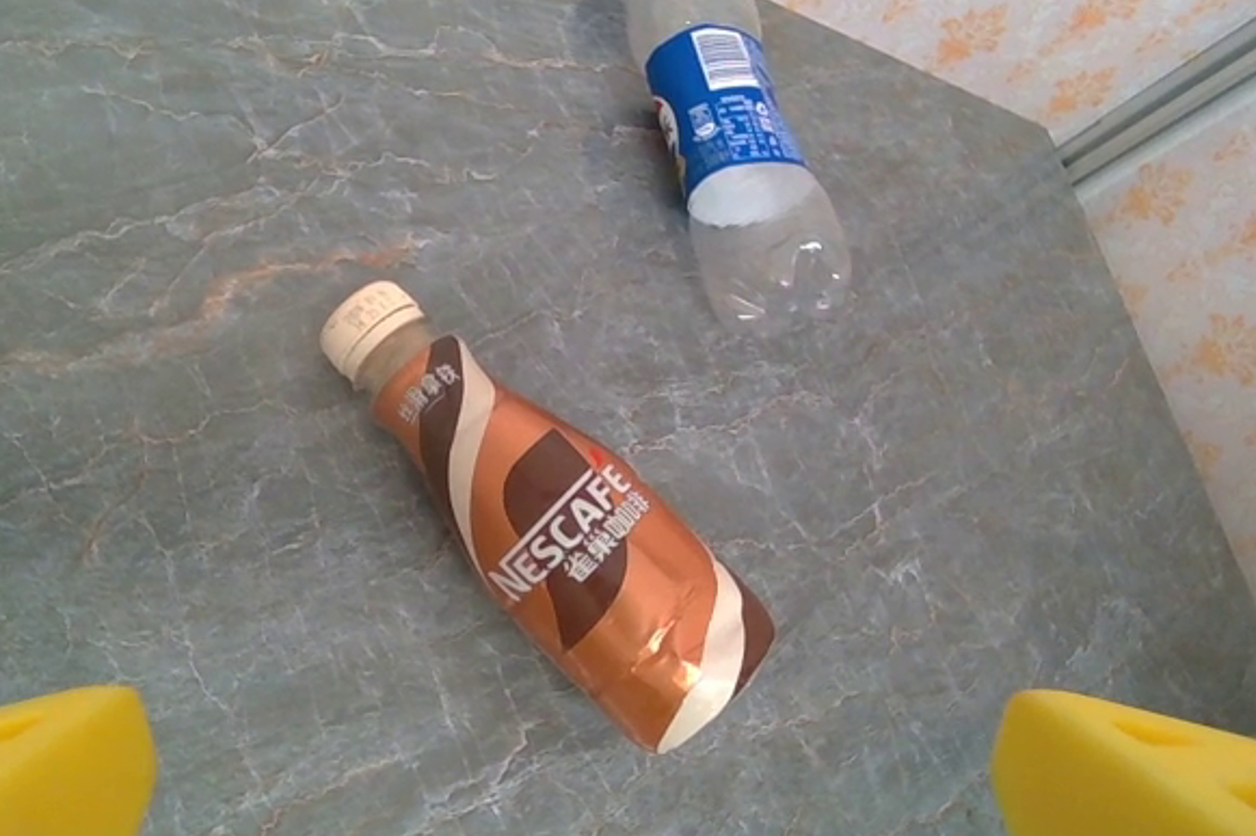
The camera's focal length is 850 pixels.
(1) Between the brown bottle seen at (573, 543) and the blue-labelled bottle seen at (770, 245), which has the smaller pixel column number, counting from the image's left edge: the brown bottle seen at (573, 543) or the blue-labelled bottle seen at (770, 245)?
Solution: The brown bottle.
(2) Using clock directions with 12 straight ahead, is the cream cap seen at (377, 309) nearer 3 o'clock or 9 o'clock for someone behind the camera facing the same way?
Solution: 9 o'clock.
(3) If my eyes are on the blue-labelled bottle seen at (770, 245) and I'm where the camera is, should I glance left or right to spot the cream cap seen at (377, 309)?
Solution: Left.
